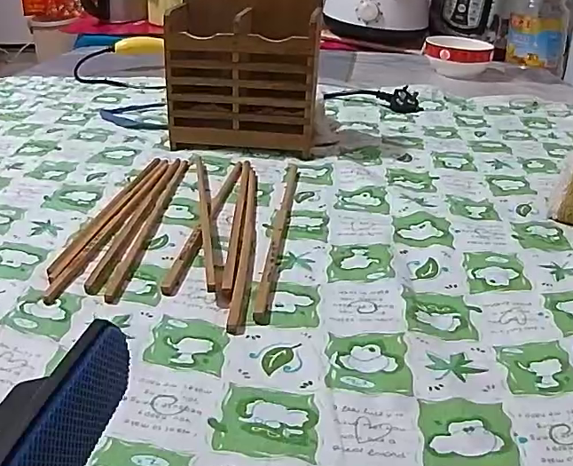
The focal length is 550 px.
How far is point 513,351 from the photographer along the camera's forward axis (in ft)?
0.92

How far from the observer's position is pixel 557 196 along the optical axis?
1.370 ft

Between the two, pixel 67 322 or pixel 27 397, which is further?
pixel 67 322

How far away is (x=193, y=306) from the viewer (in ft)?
1.05

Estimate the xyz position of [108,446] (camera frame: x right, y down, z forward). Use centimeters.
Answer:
(-7.9, 9.5, 21.9)

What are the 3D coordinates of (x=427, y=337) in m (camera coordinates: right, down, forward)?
(0.076, 0.059, 0.291)

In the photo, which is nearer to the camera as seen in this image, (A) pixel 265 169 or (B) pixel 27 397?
(B) pixel 27 397

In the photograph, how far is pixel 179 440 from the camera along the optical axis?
0.741 feet

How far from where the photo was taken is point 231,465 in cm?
21.6

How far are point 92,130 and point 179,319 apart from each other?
34.5cm

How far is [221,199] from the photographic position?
43.6 centimetres

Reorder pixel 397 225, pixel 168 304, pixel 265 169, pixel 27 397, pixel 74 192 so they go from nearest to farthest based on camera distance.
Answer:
pixel 27 397 < pixel 168 304 < pixel 397 225 < pixel 74 192 < pixel 265 169

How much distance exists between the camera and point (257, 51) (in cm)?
48.0

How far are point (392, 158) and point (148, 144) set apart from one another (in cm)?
24.7

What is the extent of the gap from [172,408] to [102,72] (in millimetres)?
727

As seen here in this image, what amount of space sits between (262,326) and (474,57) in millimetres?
705

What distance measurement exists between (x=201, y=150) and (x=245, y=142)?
0.04 m

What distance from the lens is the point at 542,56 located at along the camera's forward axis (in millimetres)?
844

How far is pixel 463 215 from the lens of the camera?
1.364ft

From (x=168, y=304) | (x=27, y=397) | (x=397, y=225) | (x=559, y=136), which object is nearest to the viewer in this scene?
(x=27, y=397)

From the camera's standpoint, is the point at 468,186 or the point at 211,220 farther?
the point at 468,186

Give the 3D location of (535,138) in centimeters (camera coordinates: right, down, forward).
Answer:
(29.0, -10.7, 58.5)

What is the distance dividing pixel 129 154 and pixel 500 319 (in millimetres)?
371
